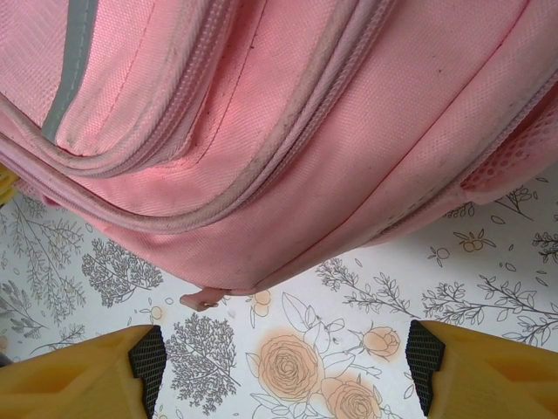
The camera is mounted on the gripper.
Okay, how far behind point (226, 92) does point (151, 321) sit, in cm? A rough figure will do. 14 cm.
Can you tell how far point (372, 101) is from the camera, in cm? A rough figure will do. 10 cm.
please estimate depth for point (481, 143)
Report lengths in cm. A rough figure will do. 10 cm.
please estimate depth for point (452, 103)
Report lengths in cm. A rough figure will do. 9 cm.
